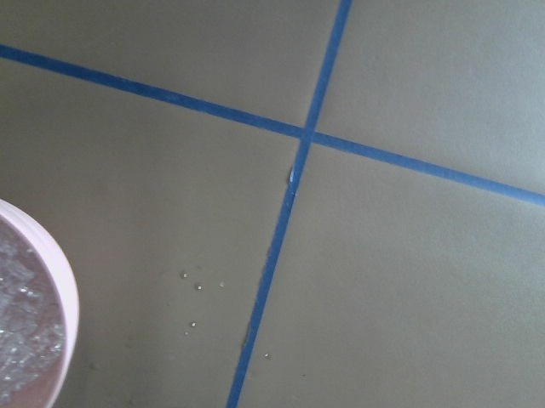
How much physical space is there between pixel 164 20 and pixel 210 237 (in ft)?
0.61

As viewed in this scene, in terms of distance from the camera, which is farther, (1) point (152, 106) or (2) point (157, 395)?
(2) point (157, 395)

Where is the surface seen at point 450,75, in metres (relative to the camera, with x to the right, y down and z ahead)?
(0.161, -0.117, 0.359)

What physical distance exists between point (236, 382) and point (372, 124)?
0.890 ft

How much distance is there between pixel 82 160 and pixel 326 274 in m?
0.24

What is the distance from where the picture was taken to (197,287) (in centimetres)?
35.5

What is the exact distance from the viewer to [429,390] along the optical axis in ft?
1.30

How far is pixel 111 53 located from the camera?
322 mm

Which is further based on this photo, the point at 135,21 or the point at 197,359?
the point at 197,359

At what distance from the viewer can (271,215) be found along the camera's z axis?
35.5cm

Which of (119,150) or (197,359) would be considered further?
(197,359)

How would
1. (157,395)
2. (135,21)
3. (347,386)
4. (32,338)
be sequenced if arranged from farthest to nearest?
(347,386), (157,395), (135,21), (32,338)

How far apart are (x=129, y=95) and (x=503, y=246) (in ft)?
1.23

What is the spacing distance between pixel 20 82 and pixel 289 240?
10.20 inches

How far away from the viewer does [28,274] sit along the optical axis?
30.0 cm

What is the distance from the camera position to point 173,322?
355 mm

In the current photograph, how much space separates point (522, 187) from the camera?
38.2cm

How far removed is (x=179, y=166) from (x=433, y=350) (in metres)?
0.30

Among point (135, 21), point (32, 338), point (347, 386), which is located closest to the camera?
point (32, 338)

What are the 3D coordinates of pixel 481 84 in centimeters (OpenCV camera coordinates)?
(19.2, -11.0, 36.4)

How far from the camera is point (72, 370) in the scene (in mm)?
349

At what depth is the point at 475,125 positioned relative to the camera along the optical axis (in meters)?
0.37

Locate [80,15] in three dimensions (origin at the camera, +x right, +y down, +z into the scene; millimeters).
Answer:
(-155, -151, 315)
